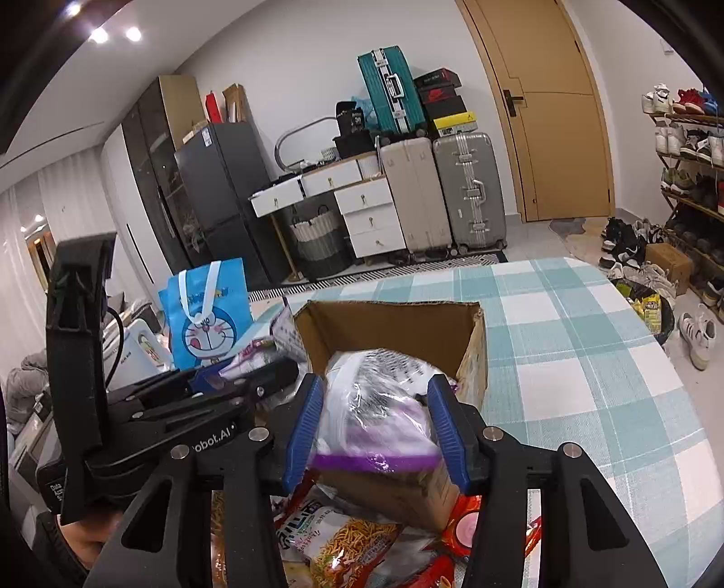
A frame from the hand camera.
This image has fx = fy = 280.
Which is farther away in this picture, the silver snack bag at pixel 380,403 or pixel 543,255?
pixel 543,255
Camera distance of pixel 418,153 in m? Leave out the unit.
2.01
5.5 meters: is pixel 371,218 farther than that from the camera? (yes/no)
no
